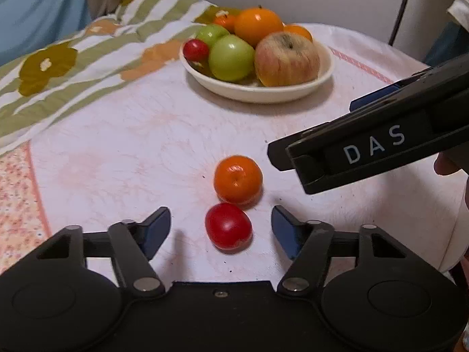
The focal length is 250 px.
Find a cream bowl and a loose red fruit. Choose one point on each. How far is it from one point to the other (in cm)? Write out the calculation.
Cream bowl: pixel (253, 92), depth ≈ 23.9 cm
Loose red fruit: pixel (228, 226), depth ≈ 16.2 cm
Gap in the image plane ≈ 11.0 cm
Depth gap = 23.9 - 16.2 = 7.7 cm
Total distance = √(gap in the image plane² + depth gap²) = √(11.0² + 7.7²) = 13.4 cm
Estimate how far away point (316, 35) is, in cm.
40.0
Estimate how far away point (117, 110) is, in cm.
28.0
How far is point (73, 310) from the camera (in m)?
0.04
